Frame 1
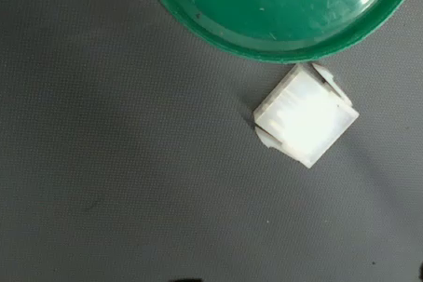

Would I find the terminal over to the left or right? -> right
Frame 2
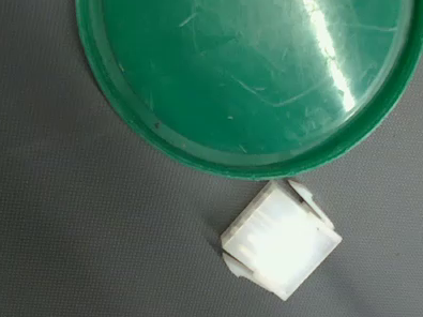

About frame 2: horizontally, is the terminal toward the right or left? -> right
